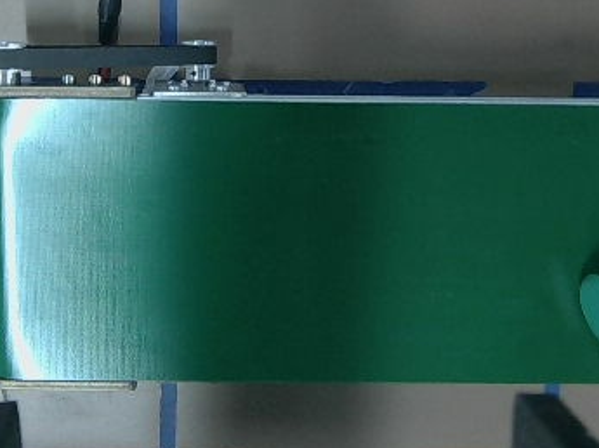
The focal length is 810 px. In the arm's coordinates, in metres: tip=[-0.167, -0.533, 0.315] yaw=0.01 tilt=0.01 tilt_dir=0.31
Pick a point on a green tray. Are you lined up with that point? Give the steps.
Green tray: at (176, 240)
Where the gripper would land: (220, 186)
Error right in the picture ≈ -0.022 m
Error up in the picture ≈ -0.028 m
Picture right, in the arm's axes = (cos(yaw), sin(yaw)) = (cos(0.01), sin(0.01)) = (1.000, 0.010)
Picture up, in the arm's axes = (-sin(yaw), cos(yaw)) = (-0.010, 1.000)
Move = error right × picture right + error up × picture up = -0.022 × (1.000, 0.010) + (-0.028) × (-0.010, 1.000) = (-0.022, -0.028) m
New position = tip + move = (-0.167, -0.533) + (-0.022, -0.028) = (-0.189, -0.561) m
Length of the move = √((-0.022)² + (-0.028)²) = 0.036 m
Lined up (within 0.02 m)? 0.036 ≥ 0.02, so no
